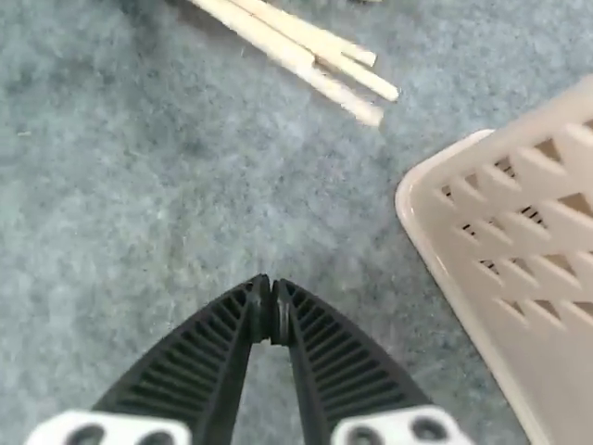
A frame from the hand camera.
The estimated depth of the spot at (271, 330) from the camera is 0.12 m.
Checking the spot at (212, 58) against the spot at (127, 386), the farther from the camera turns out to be the spot at (212, 58).
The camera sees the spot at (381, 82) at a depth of 0.19 m.
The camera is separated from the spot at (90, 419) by 0.07 m.
